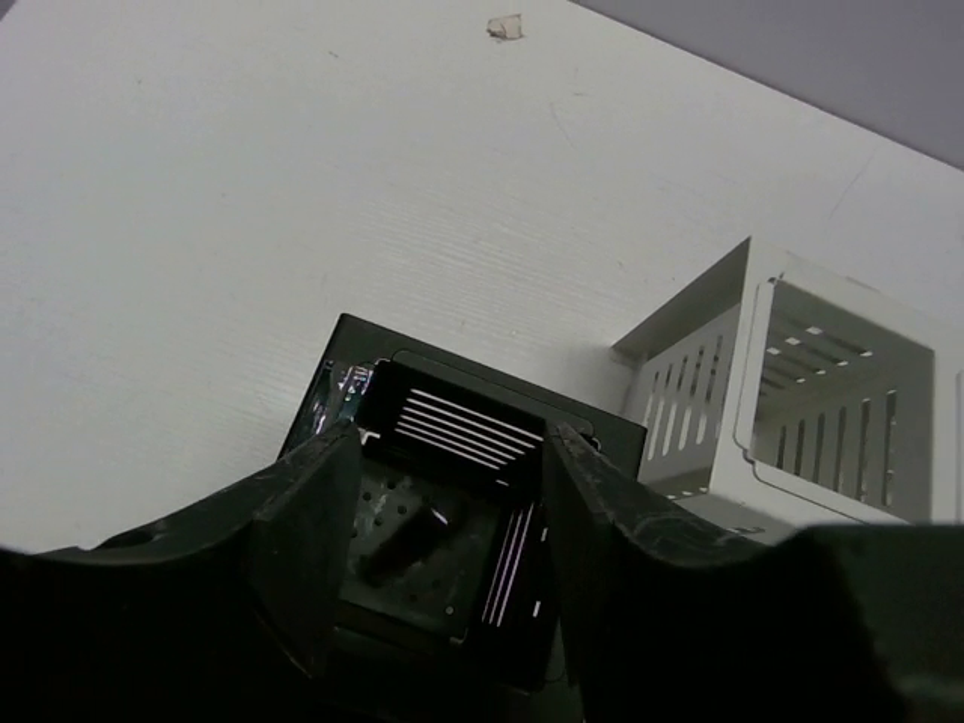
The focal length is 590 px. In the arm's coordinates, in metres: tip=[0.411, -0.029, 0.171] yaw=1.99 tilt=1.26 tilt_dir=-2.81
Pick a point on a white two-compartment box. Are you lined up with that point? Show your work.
White two-compartment box: at (799, 399)
Where the gripper would land, going straight down: (381, 512)
Offset right in the image ~ 0.198 m
Offset up in the image ~ 0.053 m
Image right, in the arm's axes = (cos(yaw), sin(yaw)) = (cos(1.99), sin(1.99)) = (-0.407, 0.913)
Image up, in the arm's axes = (-sin(yaw), cos(yaw)) = (-0.913, -0.407)
Move = offset right * image right + offset up * image up = 0.198 * (-0.407, 0.913) + 0.053 * (-0.913, -0.407) = (-0.129, 0.159) m
New position = tip + move = (0.411, -0.029) + (-0.129, 0.159) = (0.282, 0.130) m
Distance to move = sqrt((-0.129)**2 + 0.159**2) = 0.205 m
Lined up (within 0.02 m)? 0.205 >= 0.02, so no
